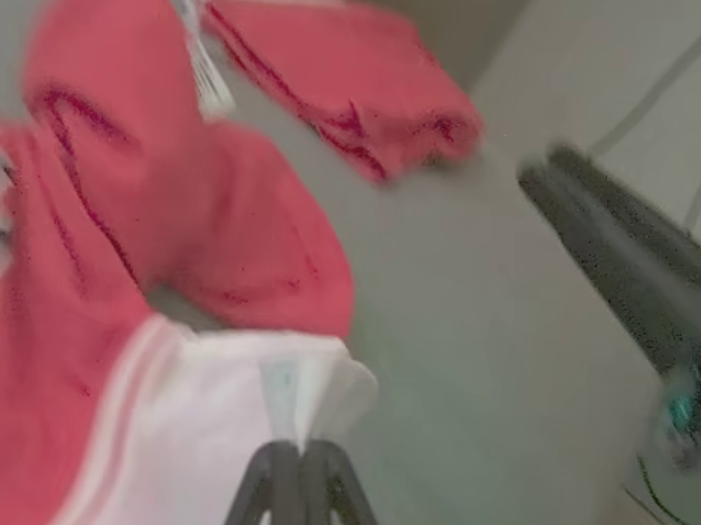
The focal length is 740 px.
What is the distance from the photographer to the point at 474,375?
0.417 m

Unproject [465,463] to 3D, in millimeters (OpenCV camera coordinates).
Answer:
(57, 100, 362)

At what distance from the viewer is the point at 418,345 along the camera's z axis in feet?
1.342

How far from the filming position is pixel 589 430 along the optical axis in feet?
1.446

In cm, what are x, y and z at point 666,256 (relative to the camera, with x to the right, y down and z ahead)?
(10.1, -0.1, 24.8)

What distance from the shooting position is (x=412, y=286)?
17.48 inches

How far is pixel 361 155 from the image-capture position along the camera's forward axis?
0.494 metres

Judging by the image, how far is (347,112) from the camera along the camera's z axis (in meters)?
0.479

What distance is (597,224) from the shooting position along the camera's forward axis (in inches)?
9.10

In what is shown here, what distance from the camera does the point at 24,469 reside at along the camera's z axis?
0.669ft

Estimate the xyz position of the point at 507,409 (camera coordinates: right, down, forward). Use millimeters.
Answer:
(88, 82, 414)

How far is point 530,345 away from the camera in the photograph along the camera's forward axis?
46.8cm
